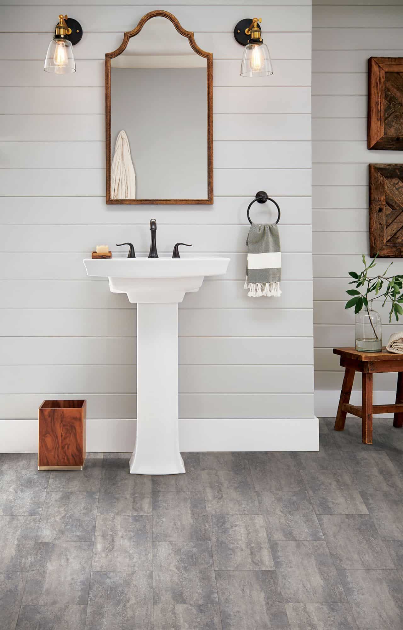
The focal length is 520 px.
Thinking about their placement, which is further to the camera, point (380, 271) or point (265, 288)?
point (380, 271)

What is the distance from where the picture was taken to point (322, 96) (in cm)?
327

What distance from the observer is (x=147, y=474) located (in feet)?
8.11

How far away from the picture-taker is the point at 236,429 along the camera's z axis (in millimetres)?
2795

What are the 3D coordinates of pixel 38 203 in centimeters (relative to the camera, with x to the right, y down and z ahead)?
(-85, -58, 271)

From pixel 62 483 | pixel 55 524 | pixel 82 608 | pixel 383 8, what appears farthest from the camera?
pixel 383 8

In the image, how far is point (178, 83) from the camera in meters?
2.67

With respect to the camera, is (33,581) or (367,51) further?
(367,51)

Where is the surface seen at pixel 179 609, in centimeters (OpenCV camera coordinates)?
(-6, 87, 153)

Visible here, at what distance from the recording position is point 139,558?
1.79 m

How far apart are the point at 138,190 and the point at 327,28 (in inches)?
66.5

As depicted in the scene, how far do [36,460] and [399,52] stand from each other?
3.22 m

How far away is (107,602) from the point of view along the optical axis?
5.11ft

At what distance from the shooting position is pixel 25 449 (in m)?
2.78

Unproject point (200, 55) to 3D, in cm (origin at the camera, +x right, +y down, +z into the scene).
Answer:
(0, -132, 266)

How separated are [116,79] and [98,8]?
38cm

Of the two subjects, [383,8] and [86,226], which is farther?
[383,8]

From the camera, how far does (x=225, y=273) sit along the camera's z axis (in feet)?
9.09

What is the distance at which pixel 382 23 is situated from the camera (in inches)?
127

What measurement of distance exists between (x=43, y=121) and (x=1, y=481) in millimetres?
1798

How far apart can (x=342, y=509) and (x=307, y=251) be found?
4.28ft

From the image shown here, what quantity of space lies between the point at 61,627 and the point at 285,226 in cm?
205

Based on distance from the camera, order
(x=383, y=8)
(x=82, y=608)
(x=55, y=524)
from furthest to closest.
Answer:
(x=383, y=8) → (x=55, y=524) → (x=82, y=608)
